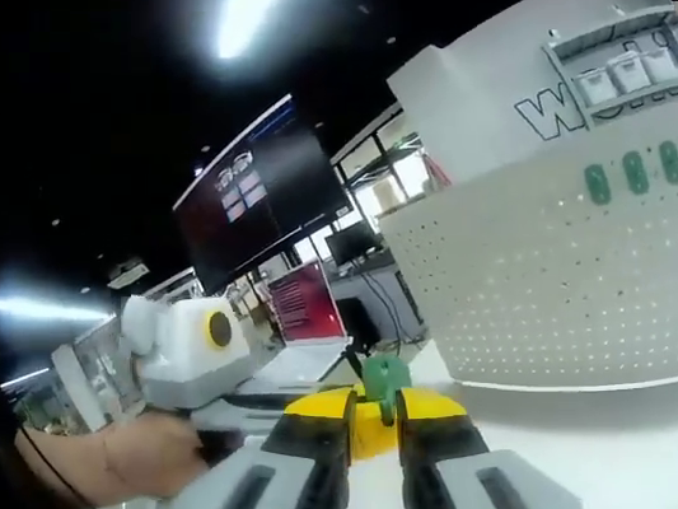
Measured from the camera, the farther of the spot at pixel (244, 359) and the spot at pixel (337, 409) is the spot at pixel (244, 359).
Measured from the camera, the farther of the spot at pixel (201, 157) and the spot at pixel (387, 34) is the spot at pixel (201, 157).
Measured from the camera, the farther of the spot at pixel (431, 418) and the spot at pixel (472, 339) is the spot at pixel (472, 339).
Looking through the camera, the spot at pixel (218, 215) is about 0.757 m away.
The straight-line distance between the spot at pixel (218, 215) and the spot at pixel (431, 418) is 0.808 m.
